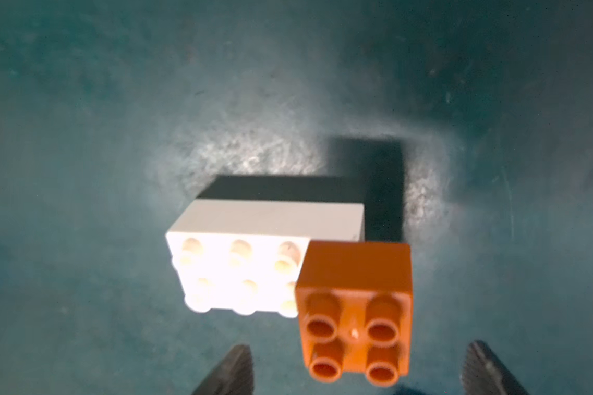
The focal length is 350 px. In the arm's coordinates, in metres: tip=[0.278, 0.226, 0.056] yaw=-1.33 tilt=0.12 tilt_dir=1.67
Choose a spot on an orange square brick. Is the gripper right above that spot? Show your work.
Orange square brick: at (353, 283)
Going straight down, the gripper lands at: (350, 349)
Offset right in the image ≈ 0.001 m
Offset up in the image ≈ 0.020 m
Image right, in the arm's axes = (cos(yaw), sin(yaw)) = (cos(-1.33), sin(-1.33)) = (0.238, -0.971)
Image up, in the arm's axes = (-sin(yaw), cos(yaw)) = (0.971, 0.238)
Move = offset right * image right + offset up * image up = 0.001 * (0.238, -0.971) + 0.020 * (0.971, 0.238) = (0.020, 0.004) m
Goal = tip + move = (0.278, 0.226) + (0.020, 0.004) = (0.298, 0.230) m
Distance to move = sqrt(0.020^2 + 0.004^2) = 0.02040 m
Lined up (within 0.02 m)? 0.02040 >= 0.02, so no
